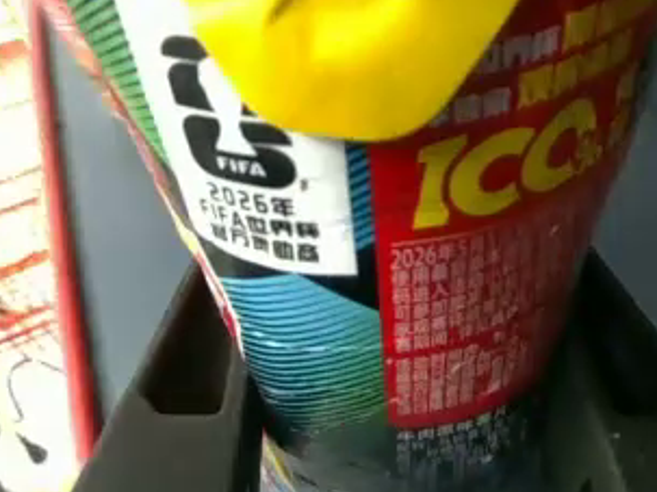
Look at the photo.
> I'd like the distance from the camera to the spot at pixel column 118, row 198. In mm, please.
Around 390 millimetres.
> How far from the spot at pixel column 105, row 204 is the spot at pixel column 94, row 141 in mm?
approx 58 millimetres
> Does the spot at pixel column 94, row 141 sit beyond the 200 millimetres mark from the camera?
yes
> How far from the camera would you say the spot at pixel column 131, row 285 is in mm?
Estimated at 347 millimetres.
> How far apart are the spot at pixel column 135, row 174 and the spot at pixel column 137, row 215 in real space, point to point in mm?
approx 33 millimetres
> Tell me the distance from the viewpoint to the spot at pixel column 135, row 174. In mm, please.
Maybe 399 millimetres.
